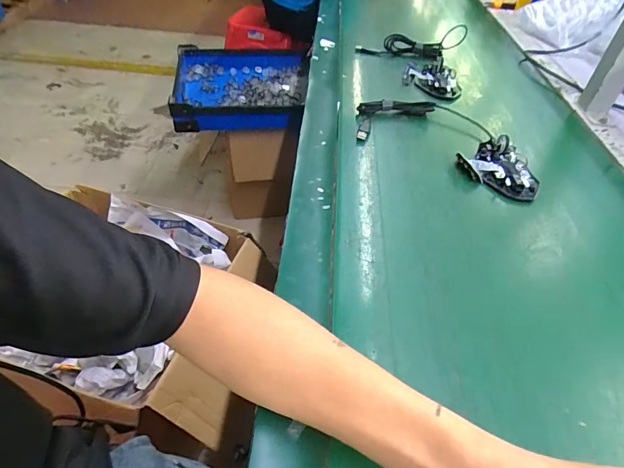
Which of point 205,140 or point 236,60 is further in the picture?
point 205,140

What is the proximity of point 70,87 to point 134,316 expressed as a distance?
2130mm

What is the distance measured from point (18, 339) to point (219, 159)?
5.078ft

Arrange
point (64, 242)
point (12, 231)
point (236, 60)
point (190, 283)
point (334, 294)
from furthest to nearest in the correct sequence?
point (236, 60)
point (334, 294)
point (190, 283)
point (64, 242)
point (12, 231)

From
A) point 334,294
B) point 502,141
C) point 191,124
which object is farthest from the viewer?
point 191,124

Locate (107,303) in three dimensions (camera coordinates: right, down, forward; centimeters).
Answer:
(-12.5, 4.3, 24.3)

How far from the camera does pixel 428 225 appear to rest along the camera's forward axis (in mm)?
437

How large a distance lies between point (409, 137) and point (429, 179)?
10.2 centimetres

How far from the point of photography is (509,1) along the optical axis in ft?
3.458

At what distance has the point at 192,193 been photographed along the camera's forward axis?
1603 mm

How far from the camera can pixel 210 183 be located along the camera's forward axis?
1.568 m

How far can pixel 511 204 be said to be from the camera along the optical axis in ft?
1.570

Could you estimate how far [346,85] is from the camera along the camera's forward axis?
2.196 ft

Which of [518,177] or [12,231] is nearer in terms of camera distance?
[12,231]

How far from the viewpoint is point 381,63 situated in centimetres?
76.6

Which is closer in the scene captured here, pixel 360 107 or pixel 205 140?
pixel 360 107

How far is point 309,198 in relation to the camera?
17.97 inches

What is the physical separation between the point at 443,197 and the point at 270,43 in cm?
137.9

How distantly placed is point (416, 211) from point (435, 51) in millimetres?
485

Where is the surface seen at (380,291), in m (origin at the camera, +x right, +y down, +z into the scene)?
(0.065, 0.055, 0.375)

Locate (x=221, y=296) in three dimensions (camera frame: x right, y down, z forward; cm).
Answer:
(-6.4, 4.4, 28.1)

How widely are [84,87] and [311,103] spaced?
1843 millimetres

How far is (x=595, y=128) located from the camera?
0.618 metres
